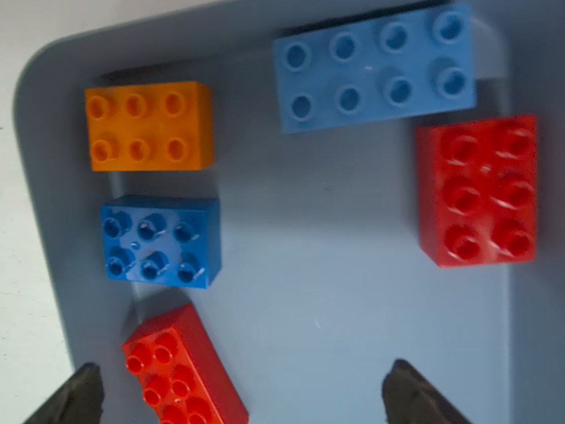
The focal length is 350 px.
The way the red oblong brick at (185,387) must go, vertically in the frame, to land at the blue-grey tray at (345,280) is up.
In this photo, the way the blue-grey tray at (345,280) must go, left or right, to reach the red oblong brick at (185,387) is left.
